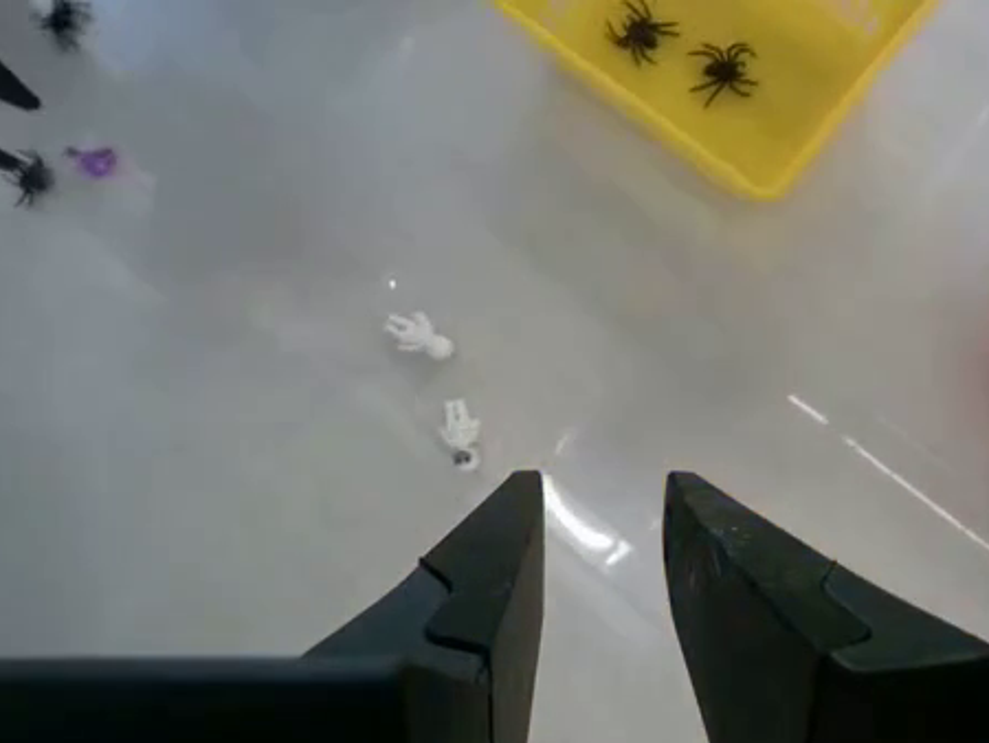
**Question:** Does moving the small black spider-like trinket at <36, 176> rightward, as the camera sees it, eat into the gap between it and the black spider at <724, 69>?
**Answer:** yes

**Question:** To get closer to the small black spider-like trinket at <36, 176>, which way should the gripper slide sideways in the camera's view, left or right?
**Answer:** left

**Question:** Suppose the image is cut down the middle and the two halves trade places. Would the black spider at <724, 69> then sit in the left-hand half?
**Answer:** yes

